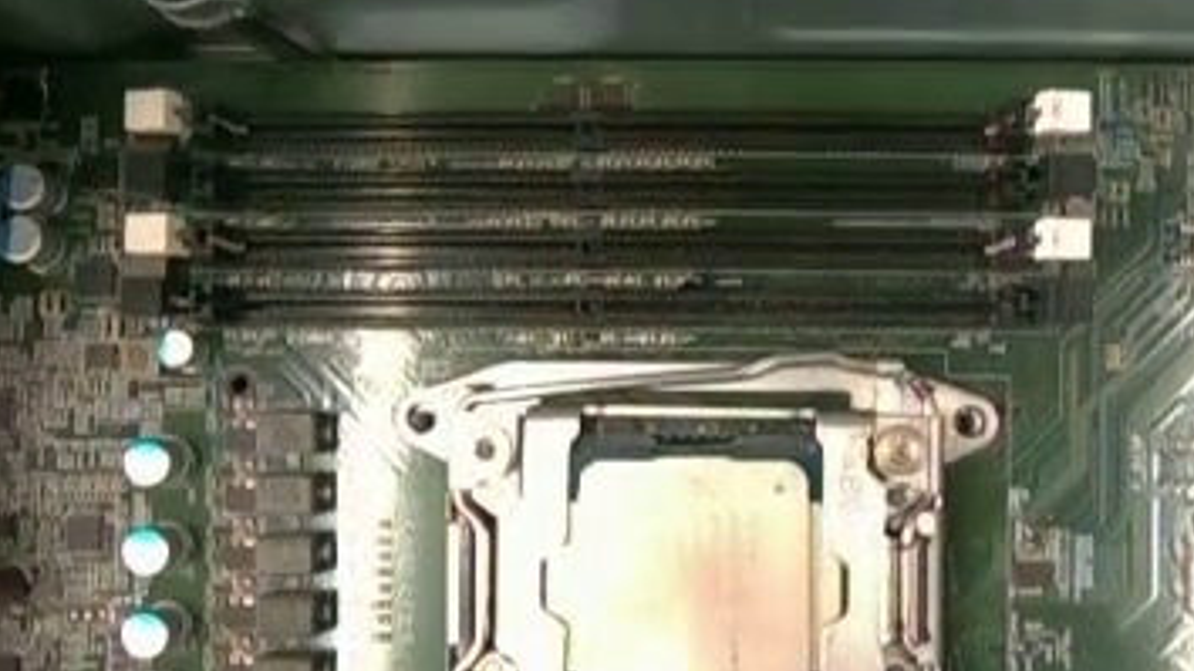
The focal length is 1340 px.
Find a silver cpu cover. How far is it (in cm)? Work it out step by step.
Location: (693, 544)
Opposite edges: (453, 585), (942, 585)
Span in the image = 942 − 453 = 489 px
Actual span ≈ 8.2 cm
Distance = focal length × actual span / span in the image = 1340 × 8.2 / 489 = 22.5 cm
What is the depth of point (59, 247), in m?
0.229
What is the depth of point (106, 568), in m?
0.230
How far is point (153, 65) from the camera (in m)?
0.233
